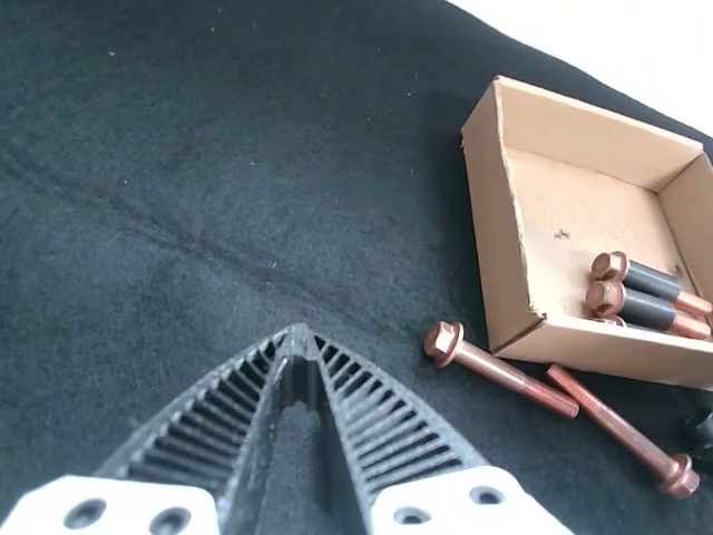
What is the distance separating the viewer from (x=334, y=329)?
0.680 ft

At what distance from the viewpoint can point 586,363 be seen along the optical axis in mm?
226

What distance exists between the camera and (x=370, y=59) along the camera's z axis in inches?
12.29

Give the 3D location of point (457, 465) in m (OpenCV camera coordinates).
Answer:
(0.019, 0.034, 0.086)

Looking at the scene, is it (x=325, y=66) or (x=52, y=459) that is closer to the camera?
(x=52, y=459)

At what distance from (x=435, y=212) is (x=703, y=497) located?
176 millimetres

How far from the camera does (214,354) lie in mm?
186

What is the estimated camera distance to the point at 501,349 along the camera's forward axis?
0.21m

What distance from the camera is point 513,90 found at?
277 mm

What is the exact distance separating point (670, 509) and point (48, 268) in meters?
0.27

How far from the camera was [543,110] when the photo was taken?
0.29m

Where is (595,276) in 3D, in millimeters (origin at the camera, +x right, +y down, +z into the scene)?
(132, 8, 269)

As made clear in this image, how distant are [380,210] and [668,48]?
28.1 cm

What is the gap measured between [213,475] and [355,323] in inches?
5.21

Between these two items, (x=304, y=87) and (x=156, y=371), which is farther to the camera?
(x=304, y=87)

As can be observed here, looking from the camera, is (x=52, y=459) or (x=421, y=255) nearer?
(x=52, y=459)

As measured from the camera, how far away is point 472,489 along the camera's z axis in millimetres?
76

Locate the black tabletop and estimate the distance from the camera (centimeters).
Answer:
[167,167], 22.5 centimeters
